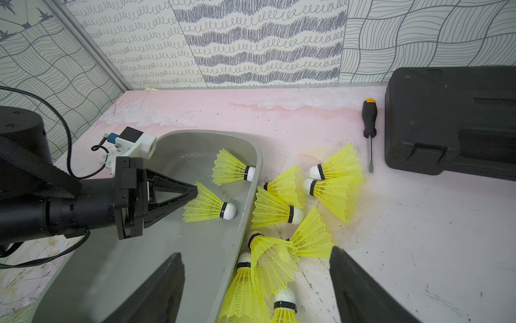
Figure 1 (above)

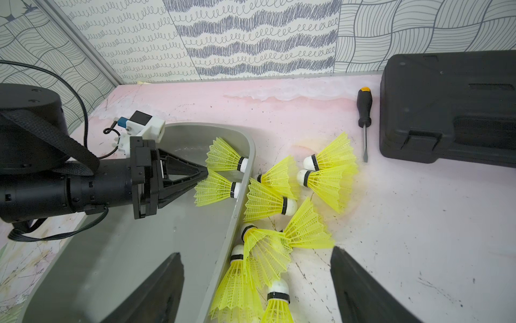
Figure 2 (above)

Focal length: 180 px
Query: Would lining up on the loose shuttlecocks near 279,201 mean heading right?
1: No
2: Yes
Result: 2: Yes
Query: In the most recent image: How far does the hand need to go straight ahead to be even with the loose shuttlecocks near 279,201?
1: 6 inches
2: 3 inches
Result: 1: 6 inches
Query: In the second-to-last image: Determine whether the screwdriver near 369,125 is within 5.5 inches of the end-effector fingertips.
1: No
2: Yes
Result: 1: No
